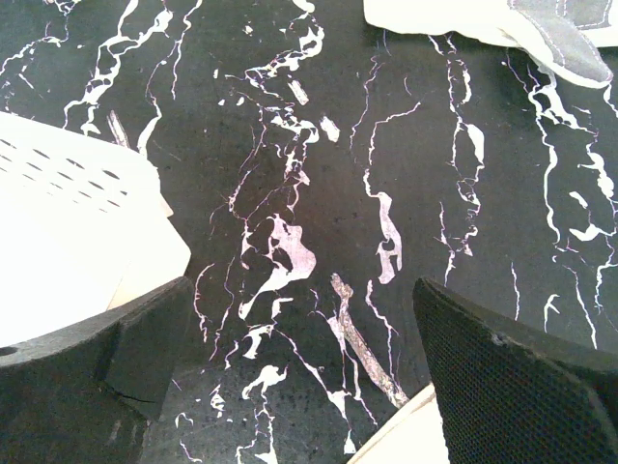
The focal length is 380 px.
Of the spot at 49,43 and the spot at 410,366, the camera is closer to the spot at 410,366.
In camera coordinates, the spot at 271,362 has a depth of 182 mm.
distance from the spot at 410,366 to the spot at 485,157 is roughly 129 mm
